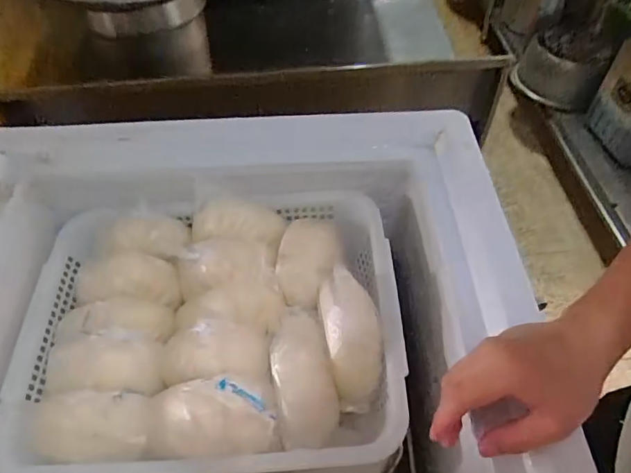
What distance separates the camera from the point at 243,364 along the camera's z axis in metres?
0.528

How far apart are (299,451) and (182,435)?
4.73 inches

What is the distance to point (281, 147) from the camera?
0.650 meters

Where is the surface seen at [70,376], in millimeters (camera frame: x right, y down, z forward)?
(-265, 152, 535)

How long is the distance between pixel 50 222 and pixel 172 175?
0.601 ft

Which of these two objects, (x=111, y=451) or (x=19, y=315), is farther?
(x=19, y=315)

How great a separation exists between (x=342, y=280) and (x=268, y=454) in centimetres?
19.0

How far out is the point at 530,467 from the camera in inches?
16.66

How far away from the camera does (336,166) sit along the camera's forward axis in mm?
640

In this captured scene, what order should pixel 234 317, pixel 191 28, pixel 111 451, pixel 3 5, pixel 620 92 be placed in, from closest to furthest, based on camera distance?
pixel 111 451 < pixel 234 317 < pixel 191 28 < pixel 3 5 < pixel 620 92

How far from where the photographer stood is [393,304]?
56.8 centimetres

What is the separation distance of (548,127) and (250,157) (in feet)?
5.729

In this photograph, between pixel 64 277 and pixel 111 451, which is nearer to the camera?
pixel 111 451

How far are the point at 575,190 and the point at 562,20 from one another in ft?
2.220

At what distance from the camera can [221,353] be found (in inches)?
20.88

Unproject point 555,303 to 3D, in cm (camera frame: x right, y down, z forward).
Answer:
(79.8, 22.3, 164.9)

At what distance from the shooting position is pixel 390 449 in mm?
482

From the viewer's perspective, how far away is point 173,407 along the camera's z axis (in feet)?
1.670

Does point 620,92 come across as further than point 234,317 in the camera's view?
Yes

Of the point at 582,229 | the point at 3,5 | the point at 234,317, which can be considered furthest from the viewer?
the point at 582,229

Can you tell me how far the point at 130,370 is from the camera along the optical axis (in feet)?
1.786

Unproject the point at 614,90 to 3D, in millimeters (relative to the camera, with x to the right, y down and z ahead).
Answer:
(1010, -493, 1671)

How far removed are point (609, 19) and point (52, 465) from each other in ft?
7.811
